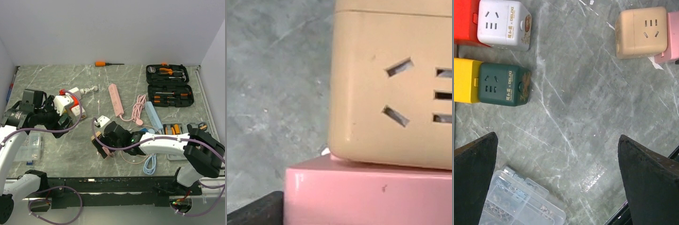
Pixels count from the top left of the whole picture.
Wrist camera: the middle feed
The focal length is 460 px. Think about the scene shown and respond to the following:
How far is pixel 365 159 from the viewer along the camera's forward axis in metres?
0.14

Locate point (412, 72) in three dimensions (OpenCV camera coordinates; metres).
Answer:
(0.020, -0.011, 0.129)

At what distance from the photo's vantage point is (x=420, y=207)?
0.13 meters

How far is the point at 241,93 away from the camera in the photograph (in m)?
0.21

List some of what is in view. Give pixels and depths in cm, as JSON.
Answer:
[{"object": "beige cube", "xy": [428, 68], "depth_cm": 12.8}]

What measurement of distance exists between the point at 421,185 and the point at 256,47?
0.350 feet

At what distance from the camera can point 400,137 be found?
13.0 cm

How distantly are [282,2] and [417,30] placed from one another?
0.09 metres

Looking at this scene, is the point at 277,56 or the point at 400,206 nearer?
the point at 400,206

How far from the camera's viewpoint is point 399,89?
0.428 ft

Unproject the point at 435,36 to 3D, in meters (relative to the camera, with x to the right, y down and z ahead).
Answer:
(0.027, -0.021, 0.127)

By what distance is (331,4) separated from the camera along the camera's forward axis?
19.5 centimetres

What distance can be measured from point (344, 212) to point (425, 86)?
4.3 cm

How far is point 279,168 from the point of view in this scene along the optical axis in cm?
20.4

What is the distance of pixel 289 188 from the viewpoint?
0.459 ft

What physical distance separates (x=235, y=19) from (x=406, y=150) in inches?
4.32

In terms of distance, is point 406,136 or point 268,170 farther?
point 268,170
